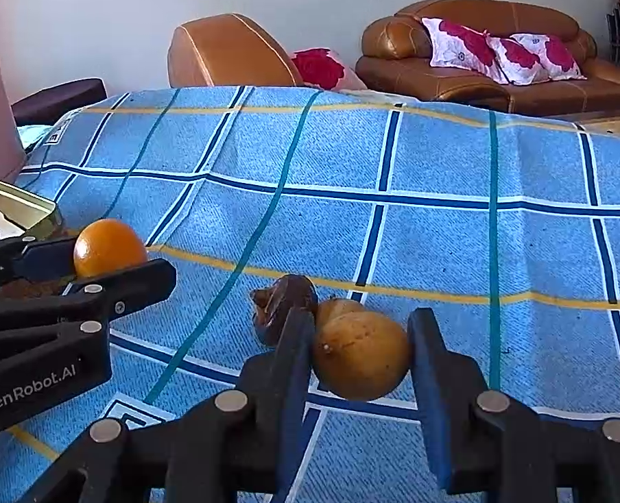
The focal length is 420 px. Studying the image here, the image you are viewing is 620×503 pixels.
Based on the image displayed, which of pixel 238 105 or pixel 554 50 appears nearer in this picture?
pixel 238 105

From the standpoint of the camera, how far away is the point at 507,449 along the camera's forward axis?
63 mm

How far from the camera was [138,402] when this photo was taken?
187 millimetres

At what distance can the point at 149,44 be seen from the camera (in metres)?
2.125

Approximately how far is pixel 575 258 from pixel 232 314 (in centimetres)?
21.4

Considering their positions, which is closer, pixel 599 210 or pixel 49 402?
pixel 49 402

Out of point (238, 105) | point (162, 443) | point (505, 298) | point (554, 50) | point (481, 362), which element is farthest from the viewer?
point (554, 50)

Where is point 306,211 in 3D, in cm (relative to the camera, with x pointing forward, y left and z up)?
(30.1, 0.3, 2.9)

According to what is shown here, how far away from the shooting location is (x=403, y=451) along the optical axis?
15.9cm

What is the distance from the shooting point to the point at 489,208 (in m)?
0.267

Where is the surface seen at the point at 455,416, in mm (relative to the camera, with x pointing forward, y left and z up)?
(75, -28, -33)

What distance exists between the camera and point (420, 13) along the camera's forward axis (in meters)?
2.295

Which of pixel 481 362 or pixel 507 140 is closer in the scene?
pixel 481 362

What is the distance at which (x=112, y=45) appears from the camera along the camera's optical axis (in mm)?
2048

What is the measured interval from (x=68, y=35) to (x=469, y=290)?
258.5 cm

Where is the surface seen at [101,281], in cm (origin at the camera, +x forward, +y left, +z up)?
(14.6, 7.9, -1.3)

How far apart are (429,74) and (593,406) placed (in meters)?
2.117

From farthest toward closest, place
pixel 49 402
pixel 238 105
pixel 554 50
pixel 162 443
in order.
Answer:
pixel 554 50
pixel 238 105
pixel 49 402
pixel 162 443

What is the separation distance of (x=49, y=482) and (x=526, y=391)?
18.5cm

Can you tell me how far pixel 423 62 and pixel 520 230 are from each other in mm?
2219

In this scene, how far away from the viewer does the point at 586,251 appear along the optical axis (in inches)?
9.01

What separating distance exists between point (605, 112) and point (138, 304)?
2963 millimetres

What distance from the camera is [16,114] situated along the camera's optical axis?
1642 millimetres
